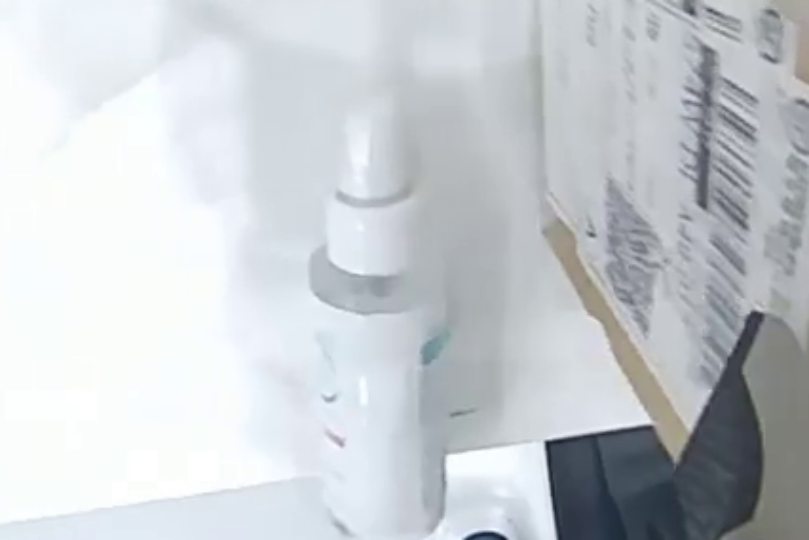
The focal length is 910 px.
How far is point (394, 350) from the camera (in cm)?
24.7
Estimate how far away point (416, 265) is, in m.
0.24
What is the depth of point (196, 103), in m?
0.25
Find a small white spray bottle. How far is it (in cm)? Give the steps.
Location: (375, 390)
Endpoints: (311, 327), (445, 317)
Size in pixels = √((445 - 311)² + (327 - 317)²) = 134 px
Real size ≈ 3.7 cm
Depth = focal length × real size / size in pixels = 910 × 3.7 / 134 = 25.1 cm
